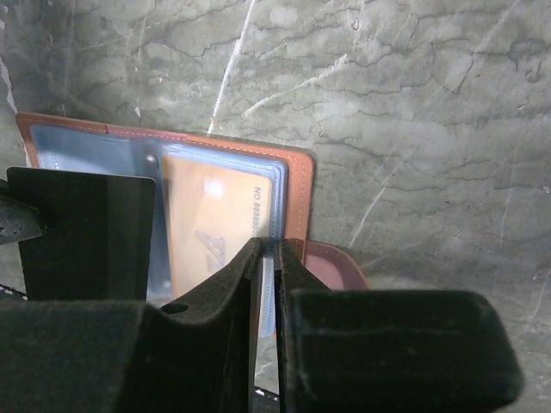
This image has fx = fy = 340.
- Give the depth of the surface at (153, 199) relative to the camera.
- 159 millimetres
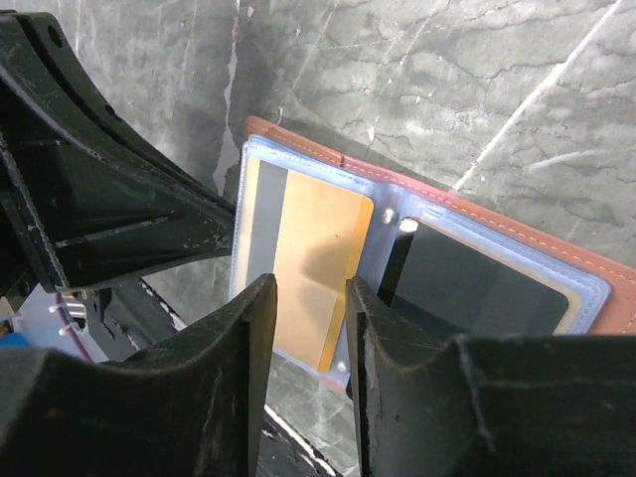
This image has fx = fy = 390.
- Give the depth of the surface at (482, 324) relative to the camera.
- 118 millimetres
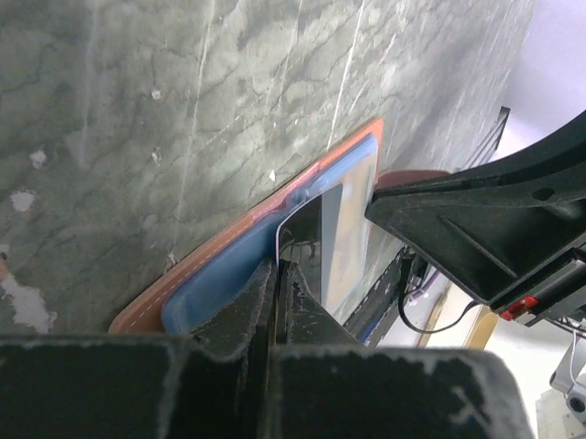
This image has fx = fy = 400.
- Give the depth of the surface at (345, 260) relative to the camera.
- 212 millimetres
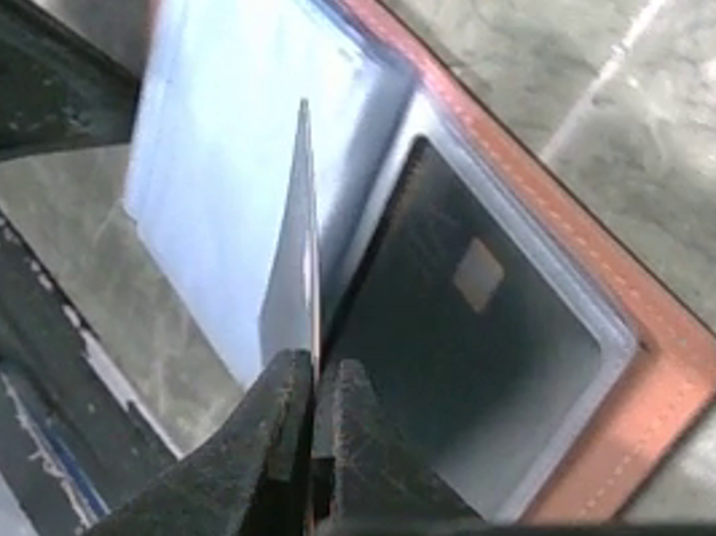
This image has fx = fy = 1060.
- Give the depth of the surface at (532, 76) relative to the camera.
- 169 millimetres
